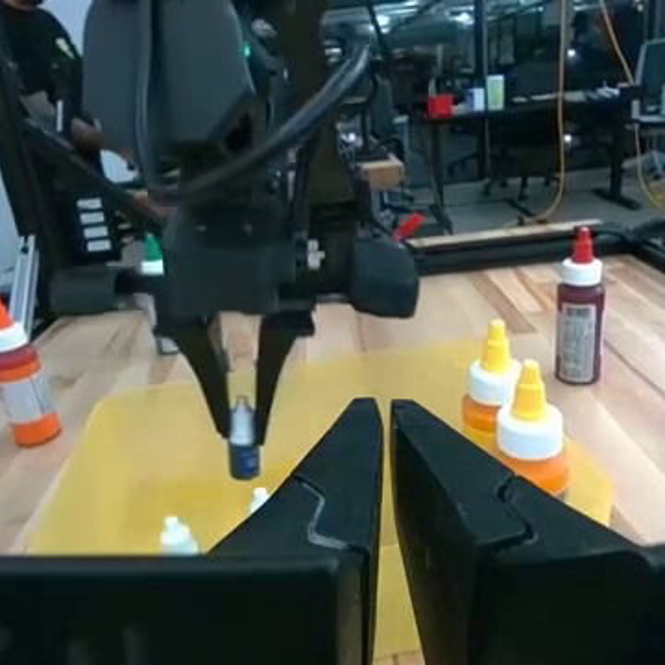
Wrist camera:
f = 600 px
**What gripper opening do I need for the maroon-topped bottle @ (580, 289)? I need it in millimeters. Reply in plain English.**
Measured across, the maroon-topped bottle @ (580, 289) comes to 34 mm.

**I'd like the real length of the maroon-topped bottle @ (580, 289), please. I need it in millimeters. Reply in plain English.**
The span of the maroon-topped bottle @ (580, 289) along its longest direction is 119 mm.

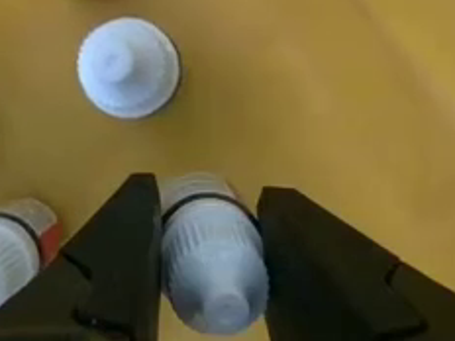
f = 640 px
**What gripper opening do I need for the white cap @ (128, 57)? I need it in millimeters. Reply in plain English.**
Measured across, the white cap @ (128, 57) comes to 17 mm.

